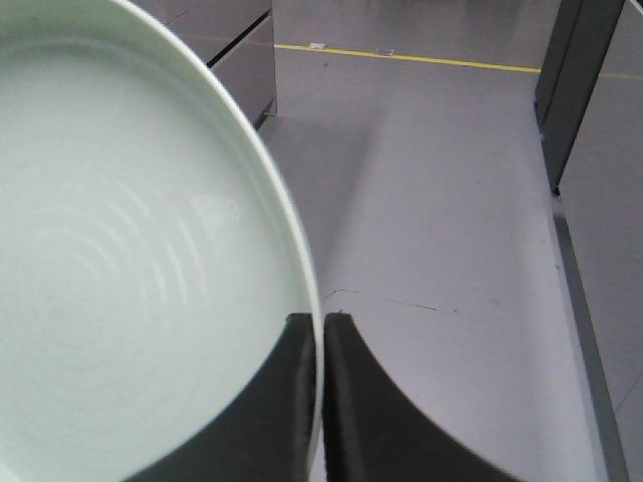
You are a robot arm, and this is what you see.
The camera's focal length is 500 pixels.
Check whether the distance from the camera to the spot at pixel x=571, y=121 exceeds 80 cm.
yes

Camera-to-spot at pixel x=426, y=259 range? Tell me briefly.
Depth: 165.8 cm.

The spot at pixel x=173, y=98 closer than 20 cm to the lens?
yes

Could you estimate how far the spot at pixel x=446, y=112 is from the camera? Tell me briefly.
Estimated at 254.0 cm.

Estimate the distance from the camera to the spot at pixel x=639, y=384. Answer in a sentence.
I'd estimate 100.6 cm.

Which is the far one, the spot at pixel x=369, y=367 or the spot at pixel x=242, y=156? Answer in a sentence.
The farther one is the spot at pixel x=242, y=156.

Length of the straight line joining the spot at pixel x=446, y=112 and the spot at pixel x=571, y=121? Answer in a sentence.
That's roughly 77.4 cm.

